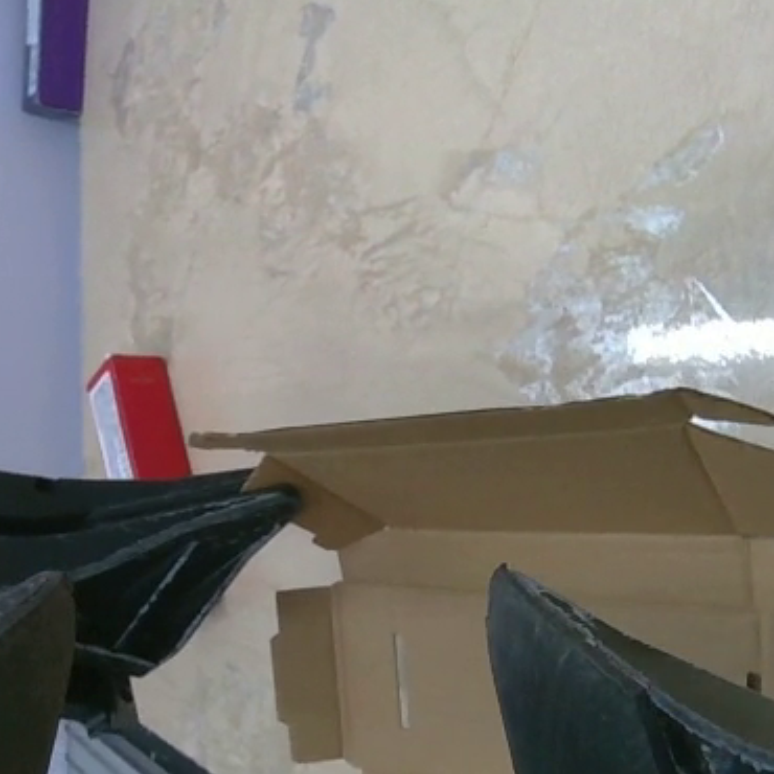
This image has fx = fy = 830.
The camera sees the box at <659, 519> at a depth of 24.8 centimeters.
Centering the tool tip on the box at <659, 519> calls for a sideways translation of 11.5 centimeters to the right.
